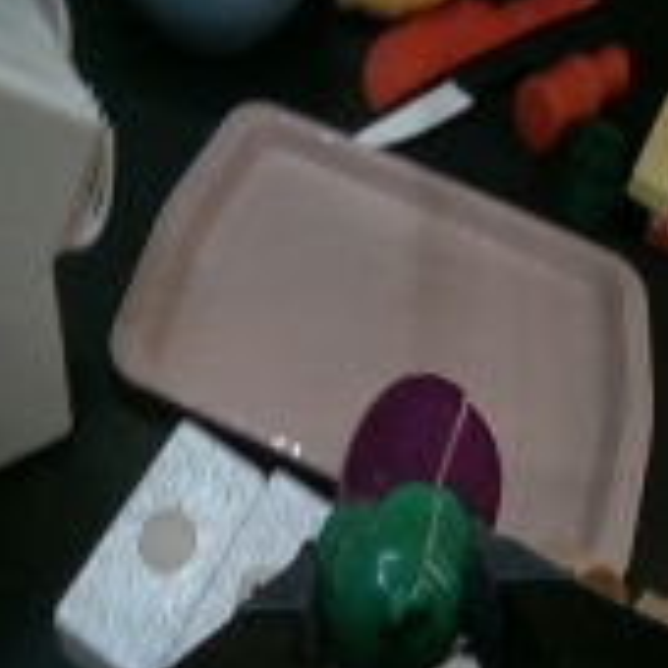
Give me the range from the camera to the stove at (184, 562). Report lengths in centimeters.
around 25 cm

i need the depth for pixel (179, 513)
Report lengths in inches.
around 10 in

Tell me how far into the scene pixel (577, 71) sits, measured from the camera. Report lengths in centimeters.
around 40 cm

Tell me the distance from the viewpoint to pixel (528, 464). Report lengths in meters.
around 0.32 m

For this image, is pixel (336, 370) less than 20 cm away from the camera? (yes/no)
no

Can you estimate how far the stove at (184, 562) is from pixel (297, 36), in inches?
around 10 in

